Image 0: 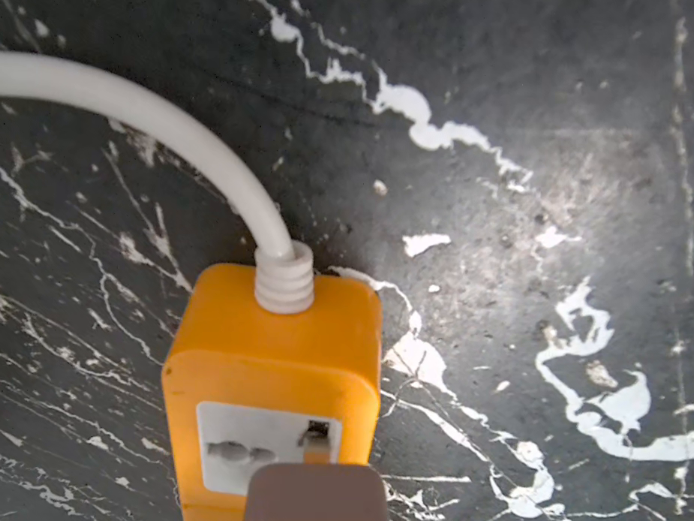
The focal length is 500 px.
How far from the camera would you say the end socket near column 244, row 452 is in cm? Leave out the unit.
11.7

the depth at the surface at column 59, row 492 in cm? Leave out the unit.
17.9

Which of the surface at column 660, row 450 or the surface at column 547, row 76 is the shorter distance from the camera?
surface at column 547, row 76

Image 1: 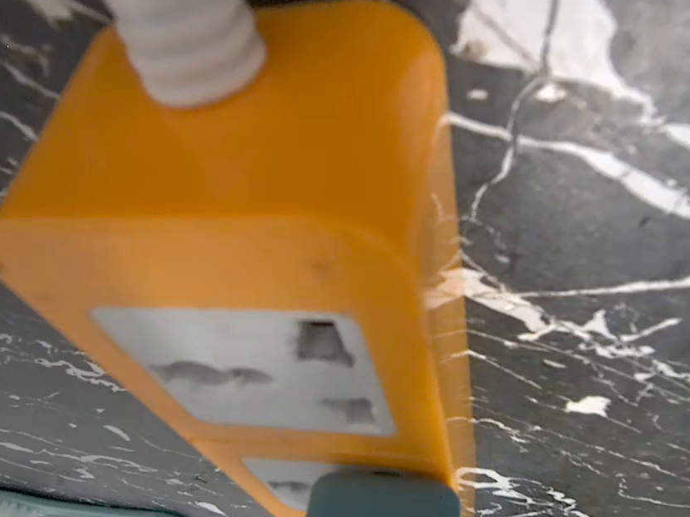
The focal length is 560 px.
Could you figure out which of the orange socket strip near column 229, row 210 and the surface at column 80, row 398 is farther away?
surface at column 80, row 398

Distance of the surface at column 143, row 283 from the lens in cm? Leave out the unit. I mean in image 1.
6.3

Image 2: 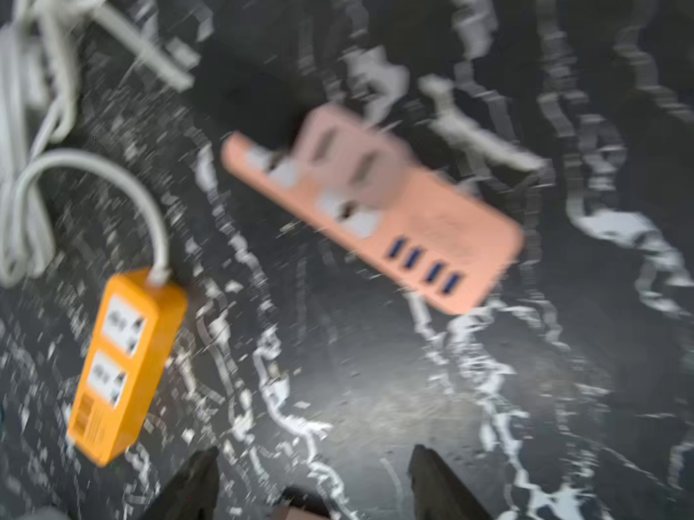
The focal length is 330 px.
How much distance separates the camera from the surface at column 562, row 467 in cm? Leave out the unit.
19.7

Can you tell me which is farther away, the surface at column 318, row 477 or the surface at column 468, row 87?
surface at column 318, row 477

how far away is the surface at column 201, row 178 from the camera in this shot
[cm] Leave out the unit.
23.1

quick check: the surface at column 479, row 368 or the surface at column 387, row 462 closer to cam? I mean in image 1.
surface at column 387, row 462

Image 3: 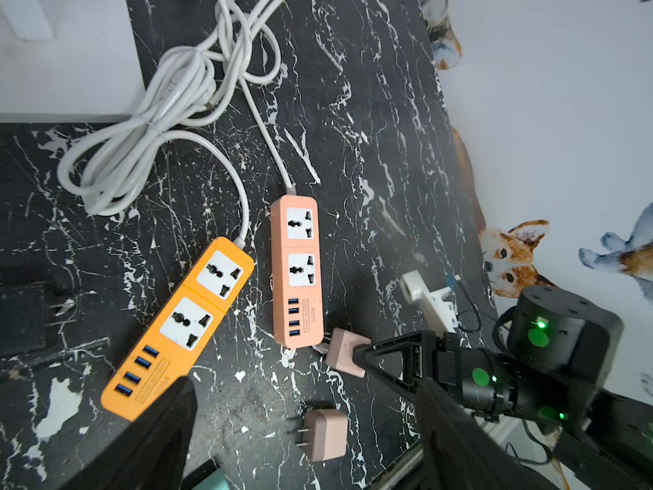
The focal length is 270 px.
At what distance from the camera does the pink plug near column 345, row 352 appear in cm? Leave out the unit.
31.7

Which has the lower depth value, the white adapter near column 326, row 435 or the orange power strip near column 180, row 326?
orange power strip

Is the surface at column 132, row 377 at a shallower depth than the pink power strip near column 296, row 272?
Yes.

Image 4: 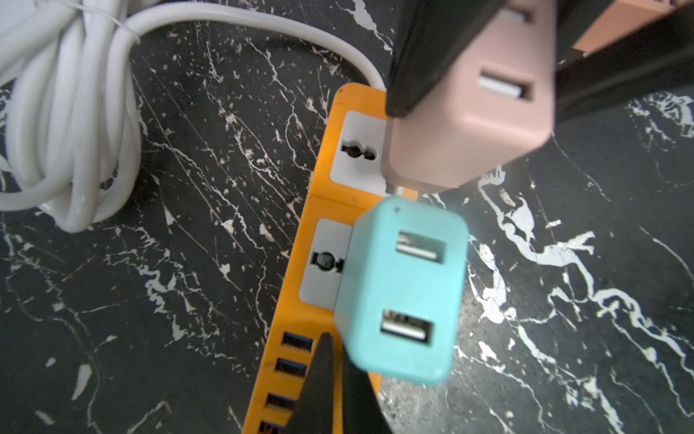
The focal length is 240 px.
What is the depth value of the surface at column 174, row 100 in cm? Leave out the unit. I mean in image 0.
10.6

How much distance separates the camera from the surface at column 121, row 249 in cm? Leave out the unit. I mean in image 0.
12.4

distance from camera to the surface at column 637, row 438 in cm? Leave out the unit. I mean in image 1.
14.3

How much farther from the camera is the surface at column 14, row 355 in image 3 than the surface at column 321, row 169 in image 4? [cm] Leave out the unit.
8.4

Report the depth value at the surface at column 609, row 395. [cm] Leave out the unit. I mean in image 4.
12.2

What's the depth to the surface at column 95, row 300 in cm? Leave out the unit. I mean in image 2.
26.8

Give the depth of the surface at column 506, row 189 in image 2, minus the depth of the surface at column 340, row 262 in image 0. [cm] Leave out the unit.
6.5

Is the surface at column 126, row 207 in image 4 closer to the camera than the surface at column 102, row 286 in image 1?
No.

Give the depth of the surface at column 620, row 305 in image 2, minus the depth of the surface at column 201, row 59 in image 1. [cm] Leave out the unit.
12.3

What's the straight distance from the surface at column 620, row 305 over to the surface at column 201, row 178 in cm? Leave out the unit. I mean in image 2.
26.0

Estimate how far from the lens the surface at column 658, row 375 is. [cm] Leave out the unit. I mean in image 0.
13.9

